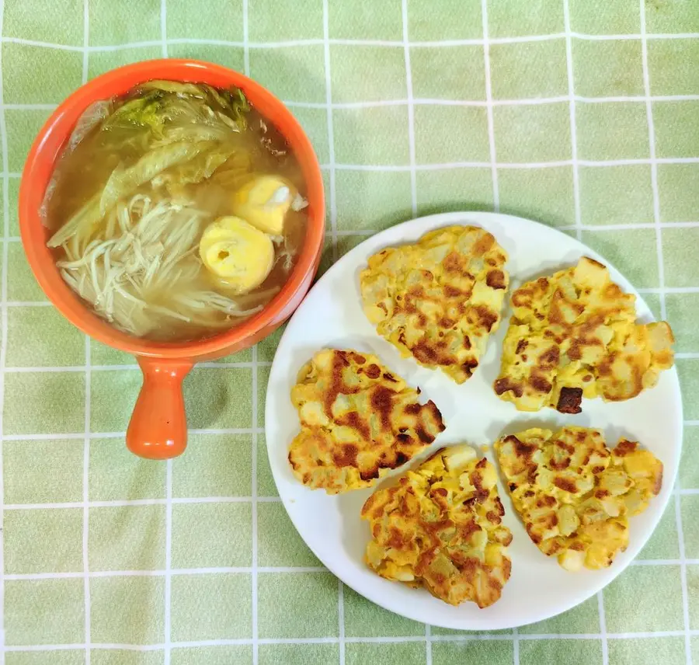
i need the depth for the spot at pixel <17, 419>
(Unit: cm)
Roughly 60.3 cm from the viewpoint.
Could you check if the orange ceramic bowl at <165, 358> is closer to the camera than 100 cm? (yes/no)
Yes.
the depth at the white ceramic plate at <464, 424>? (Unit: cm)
I'd say 58.3 cm.
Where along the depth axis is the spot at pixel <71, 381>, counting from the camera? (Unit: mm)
Close to 604 mm.
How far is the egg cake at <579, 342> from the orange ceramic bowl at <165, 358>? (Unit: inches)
My estimate is 9.0 in.
